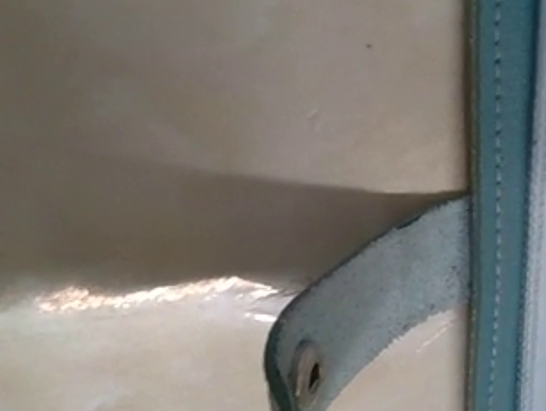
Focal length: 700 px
Find the distance between the spot at (404, 59) and the camera. (Unit: centimetres) Just the number.
Answer: 11.3
Give me the depth of the spot at (227, 381). (Unit: centimetres) Just the number.
Answer: 12.8
distance from camera to the spot at (120, 109) in centimetres? Just the number.
Answer: 10.7
